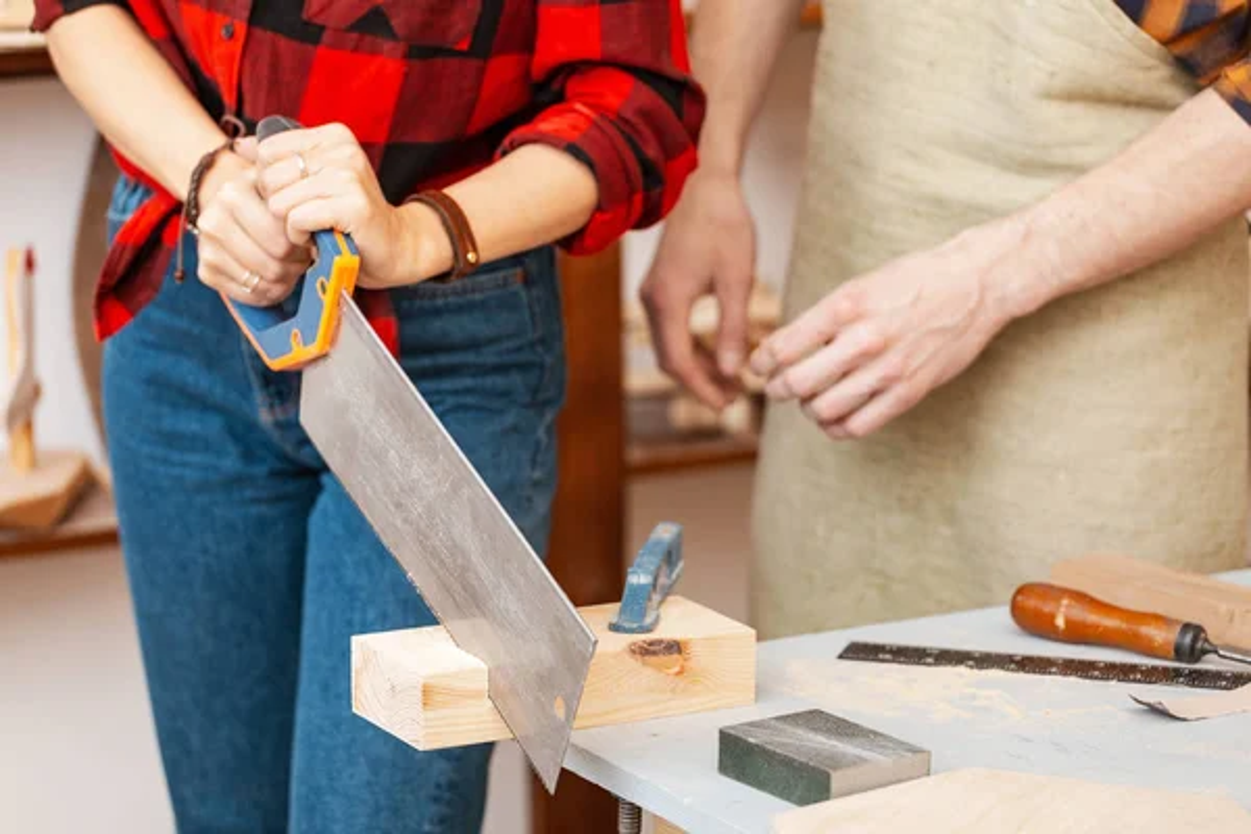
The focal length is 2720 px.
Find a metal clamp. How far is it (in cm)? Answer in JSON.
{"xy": [649, 580], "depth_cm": 151.0}
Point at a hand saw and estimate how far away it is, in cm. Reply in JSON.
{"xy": [428, 499], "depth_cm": 147.7}
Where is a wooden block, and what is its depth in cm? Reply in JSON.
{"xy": [611, 693], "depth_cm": 146.0}
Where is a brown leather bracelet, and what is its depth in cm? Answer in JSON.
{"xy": [453, 230], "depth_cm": 160.6}
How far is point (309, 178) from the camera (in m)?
1.547
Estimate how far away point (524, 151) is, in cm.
164.2
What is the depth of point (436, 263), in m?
1.602
